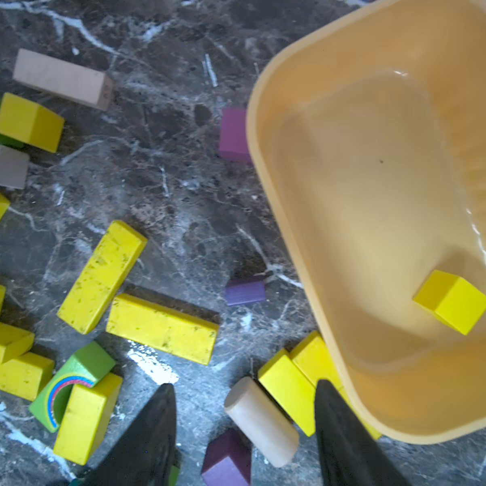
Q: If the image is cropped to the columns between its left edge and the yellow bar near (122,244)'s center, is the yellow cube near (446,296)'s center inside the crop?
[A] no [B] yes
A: [A]
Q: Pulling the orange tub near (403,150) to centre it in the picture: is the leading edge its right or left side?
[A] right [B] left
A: [B]
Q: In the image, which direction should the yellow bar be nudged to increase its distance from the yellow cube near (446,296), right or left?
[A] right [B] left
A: [B]
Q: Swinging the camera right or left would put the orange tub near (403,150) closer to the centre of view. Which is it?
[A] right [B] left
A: [A]
